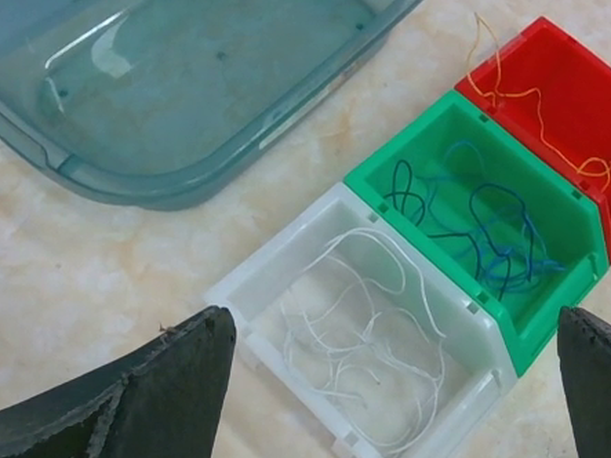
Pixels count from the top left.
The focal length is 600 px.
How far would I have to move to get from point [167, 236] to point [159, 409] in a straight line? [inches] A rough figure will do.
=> 15 in
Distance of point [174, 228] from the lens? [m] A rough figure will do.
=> 0.48 m
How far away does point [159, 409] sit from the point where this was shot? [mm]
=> 107 mm
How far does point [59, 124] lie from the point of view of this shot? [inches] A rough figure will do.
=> 20 in
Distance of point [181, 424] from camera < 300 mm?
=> yes
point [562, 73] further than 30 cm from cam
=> yes
